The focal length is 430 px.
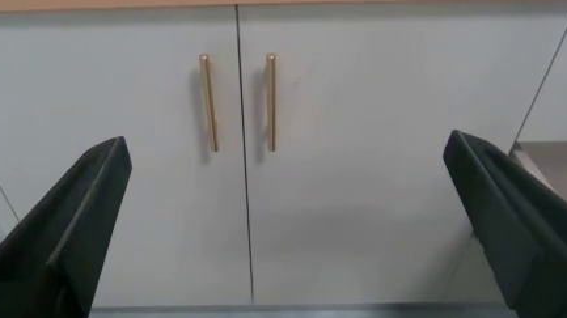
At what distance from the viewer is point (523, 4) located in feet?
1.65

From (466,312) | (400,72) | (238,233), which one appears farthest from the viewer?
(466,312)

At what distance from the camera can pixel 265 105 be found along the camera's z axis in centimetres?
57.5

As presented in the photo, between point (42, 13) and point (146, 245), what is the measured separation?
425 millimetres

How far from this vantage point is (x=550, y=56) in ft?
1.82

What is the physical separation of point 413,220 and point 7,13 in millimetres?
664

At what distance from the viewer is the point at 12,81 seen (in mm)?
527

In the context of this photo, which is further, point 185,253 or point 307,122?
point 185,253

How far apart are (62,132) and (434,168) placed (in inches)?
21.69

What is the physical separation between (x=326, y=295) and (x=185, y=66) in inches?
22.55

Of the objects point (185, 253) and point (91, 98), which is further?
point (185, 253)

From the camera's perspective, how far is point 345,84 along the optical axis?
559 mm

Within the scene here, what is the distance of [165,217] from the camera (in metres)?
0.70

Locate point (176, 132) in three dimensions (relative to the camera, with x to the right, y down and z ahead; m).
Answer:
(-0.153, -0.036, 0.594)

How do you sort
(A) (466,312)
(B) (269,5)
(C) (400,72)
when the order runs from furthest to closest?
(A) (466,312) → (C) (400,72) → (B) (269,5)

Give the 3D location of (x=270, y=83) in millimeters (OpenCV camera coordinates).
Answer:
(-18, -91, 520)

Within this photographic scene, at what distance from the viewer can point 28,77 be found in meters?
0.53

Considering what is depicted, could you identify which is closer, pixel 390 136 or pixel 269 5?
pixel 269 5

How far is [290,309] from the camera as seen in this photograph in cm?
99.7

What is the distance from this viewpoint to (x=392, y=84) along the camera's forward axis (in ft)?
1.85

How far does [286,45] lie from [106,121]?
0.875 ft

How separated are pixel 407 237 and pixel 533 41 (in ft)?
1.24

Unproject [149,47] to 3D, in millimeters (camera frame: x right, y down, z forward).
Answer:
(-163, -134, 509)
